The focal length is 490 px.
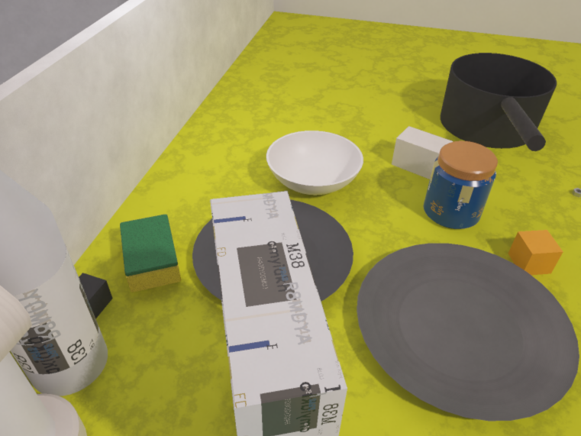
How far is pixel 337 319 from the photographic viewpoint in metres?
0.55

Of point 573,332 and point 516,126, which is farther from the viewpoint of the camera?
point 516,126

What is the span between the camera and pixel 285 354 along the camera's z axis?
26.0cm

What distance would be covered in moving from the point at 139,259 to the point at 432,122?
577 mm

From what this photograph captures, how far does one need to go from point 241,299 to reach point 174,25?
1.979ft

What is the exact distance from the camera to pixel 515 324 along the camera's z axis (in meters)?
0.54

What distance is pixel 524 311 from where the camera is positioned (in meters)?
0.55

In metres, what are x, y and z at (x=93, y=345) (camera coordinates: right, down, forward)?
(-0.190, 0.123, 0.470)

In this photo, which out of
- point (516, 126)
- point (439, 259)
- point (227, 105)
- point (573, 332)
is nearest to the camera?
point (573, 332)

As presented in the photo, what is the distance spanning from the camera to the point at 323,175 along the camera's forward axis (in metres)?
0.75

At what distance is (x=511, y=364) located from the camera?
504 mm

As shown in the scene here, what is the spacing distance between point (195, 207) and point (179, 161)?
0.390ft

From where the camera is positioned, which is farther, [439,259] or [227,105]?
[227,105]

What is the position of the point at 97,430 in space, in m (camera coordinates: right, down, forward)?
(-0.179, 0.196, 0.450)

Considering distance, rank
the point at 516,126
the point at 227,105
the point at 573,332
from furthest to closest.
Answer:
1. the point at 227,105
2. the point at 516,126
3. the point at 573,332

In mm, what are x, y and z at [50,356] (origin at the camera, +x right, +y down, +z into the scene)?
(-213, 124, 433)

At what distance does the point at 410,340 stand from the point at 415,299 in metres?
0.06

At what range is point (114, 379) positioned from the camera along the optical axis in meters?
0.49

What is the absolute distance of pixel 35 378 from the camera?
455 millimetres

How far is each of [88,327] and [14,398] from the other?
0.11 meters

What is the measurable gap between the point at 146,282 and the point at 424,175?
43.9cm

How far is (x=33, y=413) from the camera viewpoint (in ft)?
1.23
